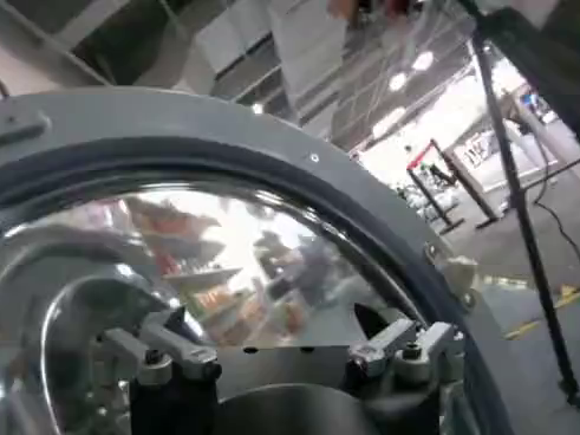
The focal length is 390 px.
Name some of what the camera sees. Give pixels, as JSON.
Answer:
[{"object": "door", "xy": [173, 142]}]

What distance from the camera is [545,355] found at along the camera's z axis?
4.294 feet

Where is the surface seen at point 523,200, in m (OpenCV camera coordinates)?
(0.593, -0.043, 1.045)

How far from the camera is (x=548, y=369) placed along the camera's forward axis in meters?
1.229

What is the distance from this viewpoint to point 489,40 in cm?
107.5

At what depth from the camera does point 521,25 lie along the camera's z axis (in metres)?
1.033

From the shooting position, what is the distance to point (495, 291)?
215.4 centimetres

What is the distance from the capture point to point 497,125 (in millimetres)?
1035

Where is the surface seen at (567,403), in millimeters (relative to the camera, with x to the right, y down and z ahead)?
(703, 474, 1047)

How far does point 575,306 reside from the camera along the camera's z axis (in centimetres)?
146.5

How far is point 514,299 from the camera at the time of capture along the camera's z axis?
187.5cm
